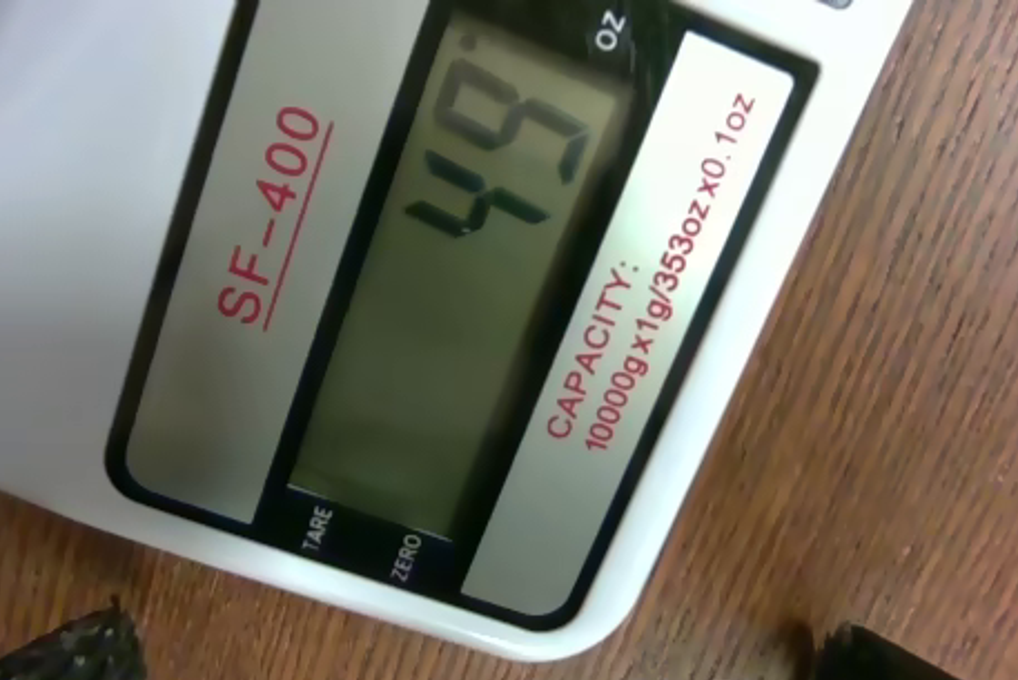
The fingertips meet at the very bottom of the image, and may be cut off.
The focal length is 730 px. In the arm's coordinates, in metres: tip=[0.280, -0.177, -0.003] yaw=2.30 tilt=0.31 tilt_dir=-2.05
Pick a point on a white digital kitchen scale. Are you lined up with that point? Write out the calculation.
White digital kitchen scale: at (290, 275)
Spot straight below the gripper: (490, 633)
Gap right in the image ≈ -0.018 m
Gap up in the image ≈ 0.050 m
Image right, in the arm's axes = (cos(yaw), sin(yaw)) = (cos(2.30), sin(2.30)) = (-0.666, 0.746)
Image up, in the arm's axes = (-sin(yaw), cos(yaw)) = (-0.746, -0.666)
Move = gap right × image right + gap up × image up = -0.018 × (-0.666, 0.746) + 0.050 × (-0.746, -0.666) = (-0.025, -0.047) m
Goal = tip + move = (0.280, -0.177) + (-0.025, -0.047) = (0.255, -0.224) m
Length of the move = √((-0.025)² + (-0.047)²) = 0.053 m
Lined up (within 0.02 m)? 0.053 ≥ 0.02, so no
